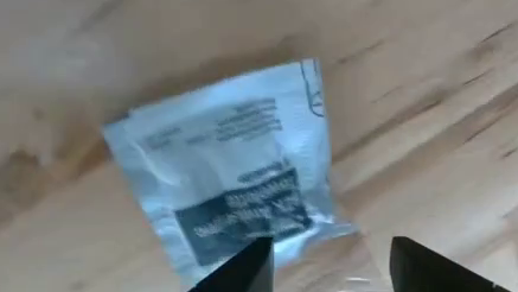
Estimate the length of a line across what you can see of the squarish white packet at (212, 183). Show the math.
True span ≈ 5.4 cm
Opposite edges: (140, 203), (330, 152)
Span in the image = √((330 − 140)² + (203 − 152)²) = 197 px
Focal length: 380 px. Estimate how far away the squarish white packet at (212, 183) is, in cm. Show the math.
Depth = focal length × true span / span in the image = 380 × 5.4 / 197 = 10.4 cm
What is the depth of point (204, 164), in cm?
10.2
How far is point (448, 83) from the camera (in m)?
0.117
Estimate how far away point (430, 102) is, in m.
0.118
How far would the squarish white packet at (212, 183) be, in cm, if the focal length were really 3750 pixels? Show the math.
Depth = focal length × true span / span in the image = 3750 × 5.4 / 197 = 102.8 cm
